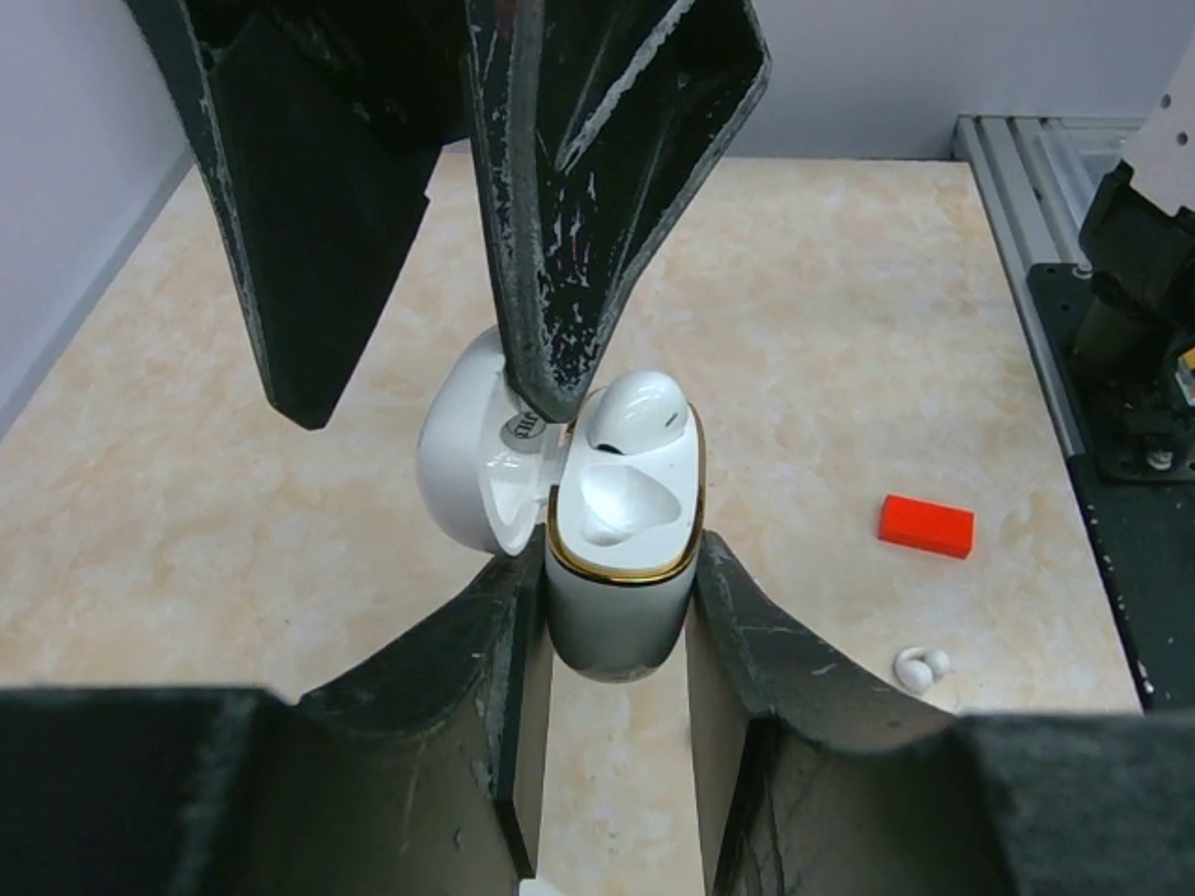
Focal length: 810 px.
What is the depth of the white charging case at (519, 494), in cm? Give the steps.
True size ≈ 4.2 cm
Edges: (418, 454), (694, 564)
Size in the image = √((694 − 418)² + (564 − 454)²) = 297 px
Distance from the camera = focal length × true size ÷ size in the image = 810 × 4.2 ÷ 297 = 11.5 cm
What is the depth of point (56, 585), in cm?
47.6
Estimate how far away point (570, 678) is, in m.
0.431
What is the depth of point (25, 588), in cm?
47.5
